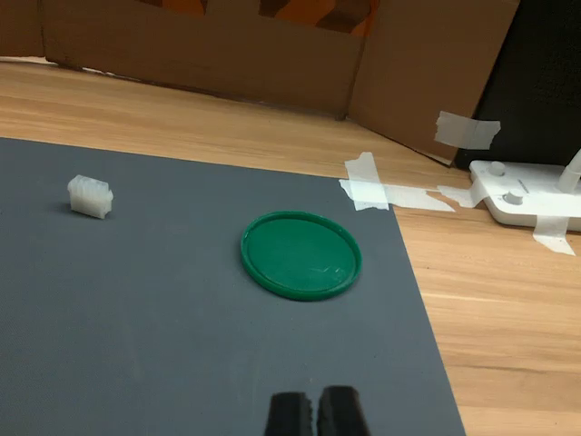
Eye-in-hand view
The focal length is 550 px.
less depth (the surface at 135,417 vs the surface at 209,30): The surface at 135,417.
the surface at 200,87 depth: 0.58 m.
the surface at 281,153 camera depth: 0.51 m.
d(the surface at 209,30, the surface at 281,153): 0.14 m.
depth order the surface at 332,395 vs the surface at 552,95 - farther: The surface at 552,95.
